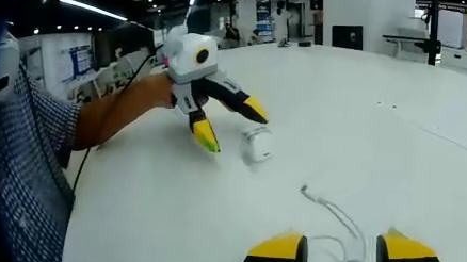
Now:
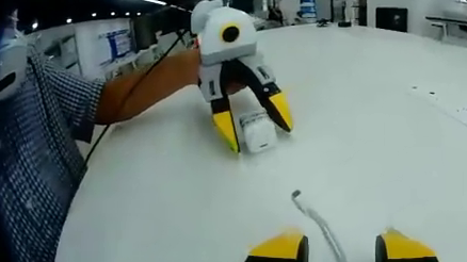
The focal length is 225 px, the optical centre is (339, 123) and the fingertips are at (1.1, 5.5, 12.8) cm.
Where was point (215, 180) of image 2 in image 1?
[203, 192]
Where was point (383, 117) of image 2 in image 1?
[356, 128]
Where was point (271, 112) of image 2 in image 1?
[249, 114]
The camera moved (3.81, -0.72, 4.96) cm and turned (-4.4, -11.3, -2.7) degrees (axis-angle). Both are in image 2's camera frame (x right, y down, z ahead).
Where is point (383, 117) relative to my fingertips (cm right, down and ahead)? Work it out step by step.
Same point in image 1: (356, 128)
Lens distortion: small
With the camera's turn undone = (356, 128) rotated by (4.4, 11.3, 2.7) degrees = (402, 112)
Shift in x = 402 - 383 = 19 px
Pixels from centre = 402 - 339 = 63 px
Depth = (focal length × move right - pixels from centre × move ahead) / shift = (225 × 3.81 - 63 × 4.96) / 19 = (857.25 - 312.48) / 19 = 544.77 / 19 = 28.7 cm
Right of the camera = (x - centre x) × depth / focal length = (383 - 339) × 28.7 / 225 = 5.6 cm
Down from the camera = (y - centre y) × depth / focal length = (117 - 123) × 28.7 / 225 = -0.8 cm
From the fingertips = (right, down, depth) - fingertips = (5.6, -0.8, 28.7) - (1.1, 5.5, 12.8) = (4.5, -6.3, 15.9) cm
Between the fingers? no
